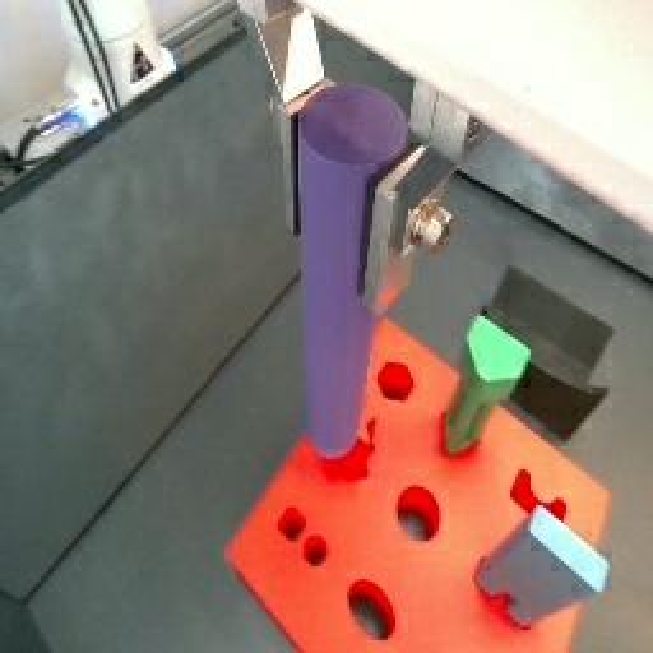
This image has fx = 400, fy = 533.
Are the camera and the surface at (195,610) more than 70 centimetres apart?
No.
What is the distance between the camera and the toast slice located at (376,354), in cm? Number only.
Toast slice not visible.
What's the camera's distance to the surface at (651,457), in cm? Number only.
39.6
